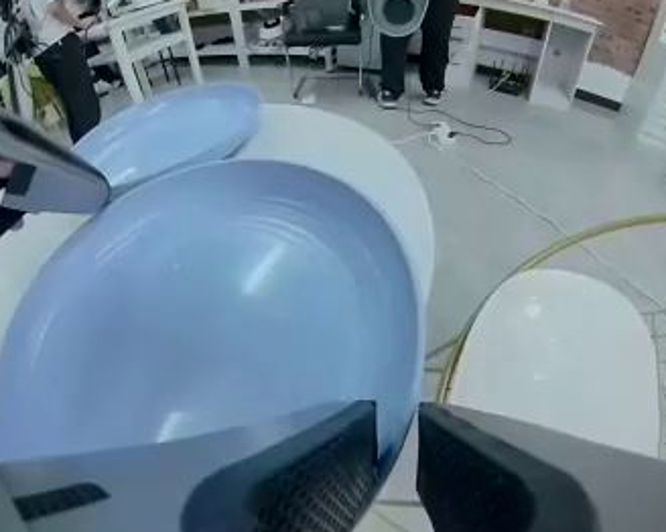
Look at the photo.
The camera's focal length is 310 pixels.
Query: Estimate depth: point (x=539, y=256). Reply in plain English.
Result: It's 1.2 ft away.
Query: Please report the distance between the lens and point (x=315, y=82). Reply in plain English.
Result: The camera is 7.1 ft from point (x=315, y=82).
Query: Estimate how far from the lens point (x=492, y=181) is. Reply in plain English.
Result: It's roughly 4.1 ft from the lens.
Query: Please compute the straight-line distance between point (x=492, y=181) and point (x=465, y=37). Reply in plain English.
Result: Best guess: 4.4 ft.
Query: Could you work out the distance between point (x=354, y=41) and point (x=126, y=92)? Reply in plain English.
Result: The distance is about 8.1 ft.
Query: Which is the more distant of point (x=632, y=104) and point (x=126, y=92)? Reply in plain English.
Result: It's point (x=126, y=92).
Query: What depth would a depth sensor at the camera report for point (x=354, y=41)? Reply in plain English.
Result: The depth is 5.3 ft.
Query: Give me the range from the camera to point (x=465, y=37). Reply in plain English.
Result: About 5.7 ft from the camera.
